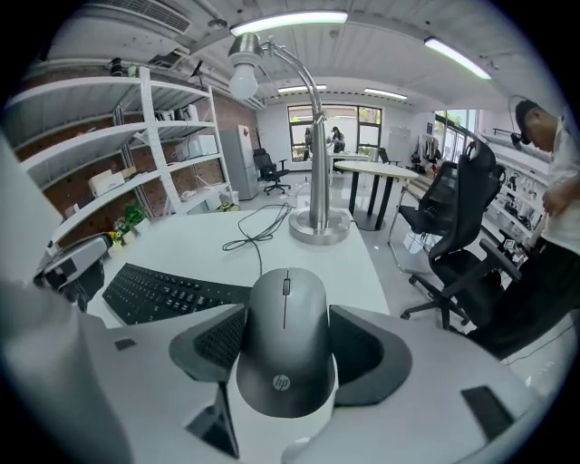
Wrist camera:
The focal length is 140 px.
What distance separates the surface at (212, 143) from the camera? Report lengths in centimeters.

Around 131.8 cm.

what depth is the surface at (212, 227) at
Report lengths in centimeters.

Around 39.2 cm.

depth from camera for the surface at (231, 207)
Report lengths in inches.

Around 63.6 in.

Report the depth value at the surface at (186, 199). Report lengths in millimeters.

Around 1241 mm.

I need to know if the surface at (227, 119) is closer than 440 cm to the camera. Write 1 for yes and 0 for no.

1

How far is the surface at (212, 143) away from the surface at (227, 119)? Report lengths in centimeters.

Around 174.5 cm.

